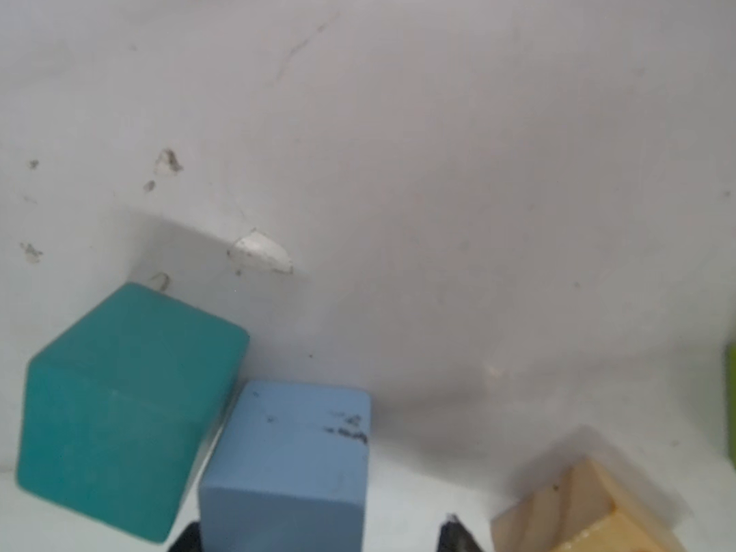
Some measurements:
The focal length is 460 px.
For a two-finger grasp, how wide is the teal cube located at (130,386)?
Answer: Approximately 3.1 cm.
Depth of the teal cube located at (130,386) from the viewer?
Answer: It's roughly 7.7 cm from the lens.
